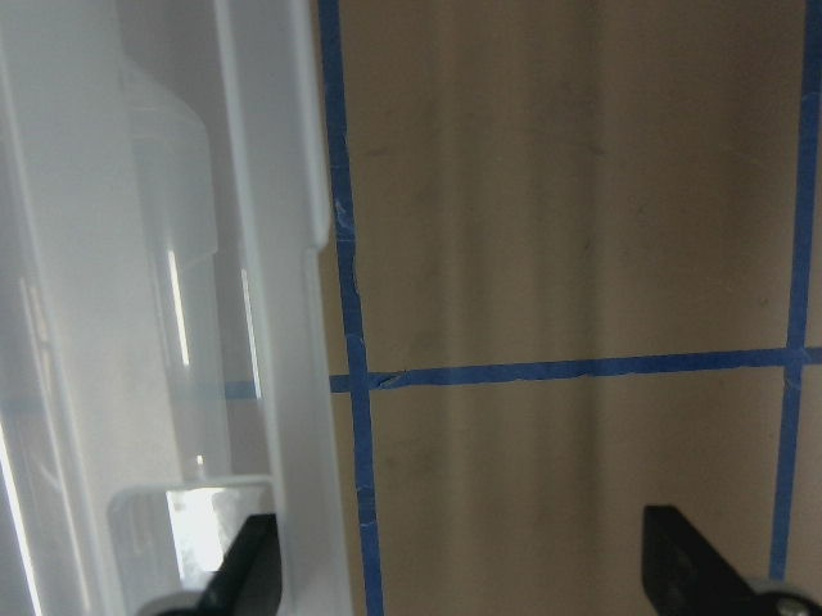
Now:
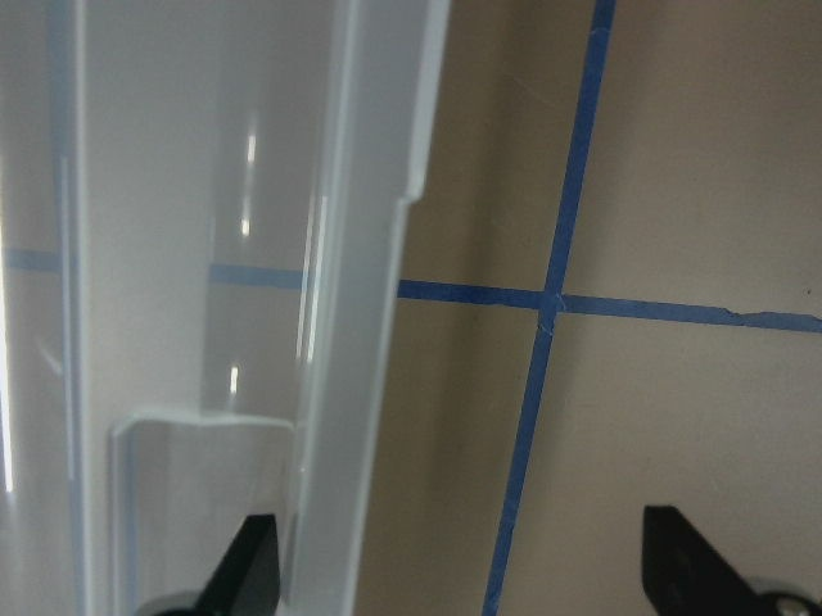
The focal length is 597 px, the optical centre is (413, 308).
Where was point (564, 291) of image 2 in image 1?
[807, 344]
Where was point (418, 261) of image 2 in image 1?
[655, 335]
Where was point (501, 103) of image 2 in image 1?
[724, 176]
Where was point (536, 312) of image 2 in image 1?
[781, 369]
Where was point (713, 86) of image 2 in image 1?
out of view
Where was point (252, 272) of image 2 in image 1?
[503, 370]
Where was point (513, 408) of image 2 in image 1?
[768, 468]
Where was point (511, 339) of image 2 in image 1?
[759, 399]
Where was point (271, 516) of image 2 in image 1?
on the gripper
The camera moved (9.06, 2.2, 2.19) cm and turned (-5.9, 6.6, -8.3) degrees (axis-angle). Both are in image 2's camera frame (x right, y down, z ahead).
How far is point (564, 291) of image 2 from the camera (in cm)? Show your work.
In image 1: (807, 344)
Lens distortion: small
Corrected for the turn = (807, 344) rotated by (5.9, -6.6, 8.3) degrees = (709, 330)
Parallax in x = 709 - 564 = 145 px
Pixels from centre = 709 - 413 = 296 px
Depth = (focal length × move right - pixels from centre × move ahead) / parallax = (597 × 9.06 - 296 × 2.19) / 145 = (5408.82 - 648.24) / 145 = 4760.58 / 145 = 32.8 cm
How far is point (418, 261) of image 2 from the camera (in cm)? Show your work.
In image 1: (655, 335)
Lens distortion: small
Corrected for the turn = (655, 335) rotated by (5.9, -6.6, 8.3) degrees = (576, 302)
Parallax in x = 576 - 418 = 158 px
Pixels from centre = 576 - 413 = 163 px
Depth = (focal length × move right - pixels from centre × move ahead) / parallax = (597 × 9.06 - 163 × 2.19) / 158 = (5408.82 - 356.97) / 158 = 5051.85 / 158 = 32.0 cm
